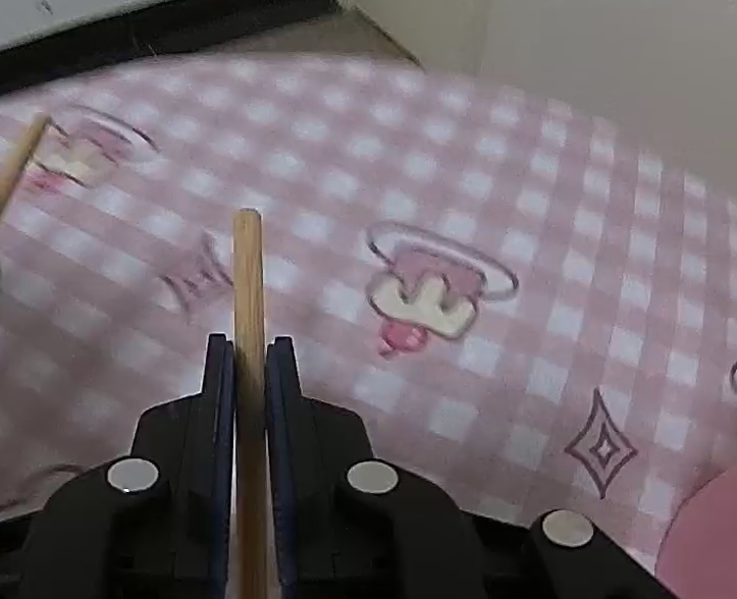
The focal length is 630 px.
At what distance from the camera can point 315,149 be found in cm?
24.8

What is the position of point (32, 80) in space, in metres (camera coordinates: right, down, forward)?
(-0.828, -0.533, 1.337)

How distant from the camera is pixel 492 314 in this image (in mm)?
209

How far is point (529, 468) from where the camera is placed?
0.585 ft

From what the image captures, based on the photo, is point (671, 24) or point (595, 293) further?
point (671, 24)

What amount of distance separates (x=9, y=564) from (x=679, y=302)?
223 millimetres

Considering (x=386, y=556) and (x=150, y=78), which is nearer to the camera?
(x=386, y=556)

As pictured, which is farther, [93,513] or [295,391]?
[295,391]

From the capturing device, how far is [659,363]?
0.202 meters

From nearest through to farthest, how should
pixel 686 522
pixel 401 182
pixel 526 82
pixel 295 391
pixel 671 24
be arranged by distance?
pixel 295 391
pixel 686 522
pixel 401 182
pixel 671 24
pixel 526 82

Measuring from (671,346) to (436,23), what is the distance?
1306mm

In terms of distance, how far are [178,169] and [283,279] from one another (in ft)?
0.226

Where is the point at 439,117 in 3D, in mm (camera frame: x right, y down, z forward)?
(32, -77, 265)

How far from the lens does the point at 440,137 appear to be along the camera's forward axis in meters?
0.258

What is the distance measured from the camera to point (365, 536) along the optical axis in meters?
0.079

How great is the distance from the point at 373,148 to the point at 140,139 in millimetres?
97

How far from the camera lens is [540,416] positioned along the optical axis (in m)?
0.188

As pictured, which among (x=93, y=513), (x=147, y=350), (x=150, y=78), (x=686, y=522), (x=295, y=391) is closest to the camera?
(x=93, y=513)

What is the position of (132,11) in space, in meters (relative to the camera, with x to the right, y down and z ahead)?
(-0.569, -0.705, 1.355)

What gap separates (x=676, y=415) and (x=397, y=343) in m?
0.098

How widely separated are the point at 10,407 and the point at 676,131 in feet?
1.355

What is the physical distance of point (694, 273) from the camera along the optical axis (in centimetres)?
22.5

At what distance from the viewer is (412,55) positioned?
4.842 ft
